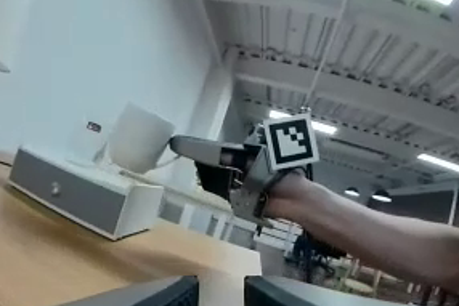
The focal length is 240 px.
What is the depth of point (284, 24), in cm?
255.0
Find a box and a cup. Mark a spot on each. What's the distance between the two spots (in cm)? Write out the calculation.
Box: pixel (84, 196), depth ≈ 32.7 cm
Cup: pixel (138, 135), depth ≈ 30.7 cm
Gap in the image plane ≈ 12.5 cm
Depth gap = 32.7 − 30.7 = 2.0 cm
Total distance = √(gap in the image plane² + depth gap²) = √(12.5² + 2.0²) = 12.7 cm
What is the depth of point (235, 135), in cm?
436.8
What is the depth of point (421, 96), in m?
2.721
